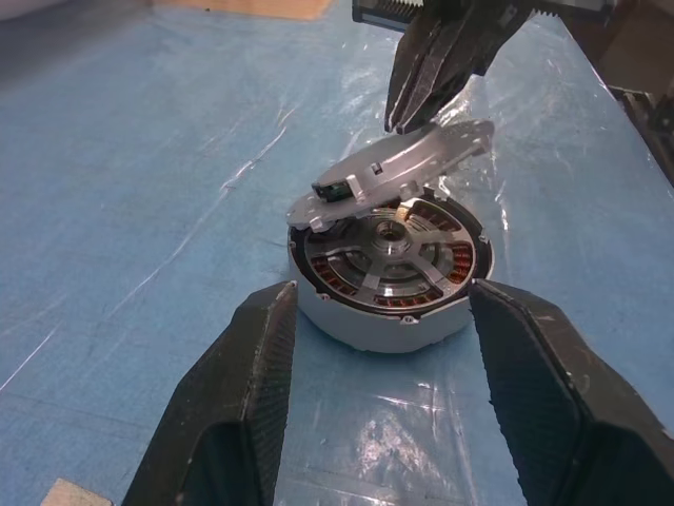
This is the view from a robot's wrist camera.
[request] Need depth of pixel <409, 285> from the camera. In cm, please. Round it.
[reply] ~18 centimetres
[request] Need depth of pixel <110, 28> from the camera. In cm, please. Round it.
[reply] ~48 centimetres
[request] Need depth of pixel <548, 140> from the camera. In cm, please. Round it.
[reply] ~33 centimetres
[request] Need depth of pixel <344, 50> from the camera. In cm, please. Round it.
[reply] ~46 centimetres
